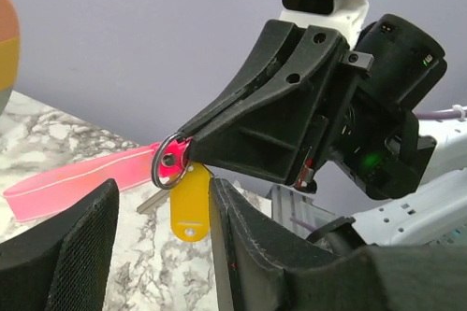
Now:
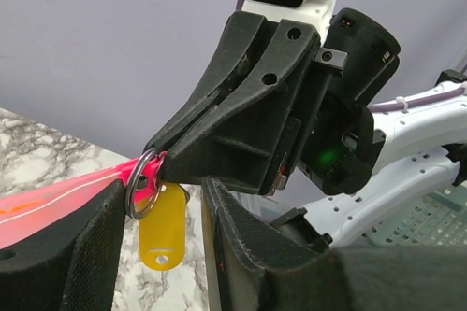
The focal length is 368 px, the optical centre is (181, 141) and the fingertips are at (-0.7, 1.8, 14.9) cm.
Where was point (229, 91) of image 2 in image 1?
[255, 89]
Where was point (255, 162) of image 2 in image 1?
[281, 154]
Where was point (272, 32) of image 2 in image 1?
[300, 37]
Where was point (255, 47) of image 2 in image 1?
[284, 51]
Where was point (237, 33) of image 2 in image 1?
[268, 39]
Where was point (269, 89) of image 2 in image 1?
[292, 87]
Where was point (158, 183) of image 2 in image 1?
[185, 163]
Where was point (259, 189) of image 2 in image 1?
[285, 179]
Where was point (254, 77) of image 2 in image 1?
[279, 76]
